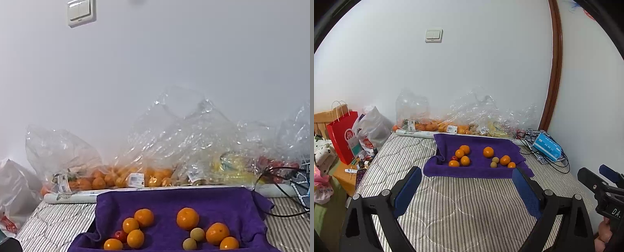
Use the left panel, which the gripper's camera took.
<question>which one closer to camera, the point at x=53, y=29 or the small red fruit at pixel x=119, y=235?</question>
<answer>It's the small red fruit at pixel x=119, y=235.</answer>
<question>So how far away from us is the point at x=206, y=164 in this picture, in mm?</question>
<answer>Depth: 595mm.</answer>
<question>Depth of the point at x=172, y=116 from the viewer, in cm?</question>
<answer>Roughly 63.5cm from the viewpoint.</answer>
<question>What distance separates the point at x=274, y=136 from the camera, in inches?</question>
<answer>Approximately 22.1in.</answer>
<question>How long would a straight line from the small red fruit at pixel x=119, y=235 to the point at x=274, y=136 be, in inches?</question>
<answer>~16.6in</answer>
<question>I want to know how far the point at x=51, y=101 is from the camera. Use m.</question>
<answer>0.756m or so.</answer>
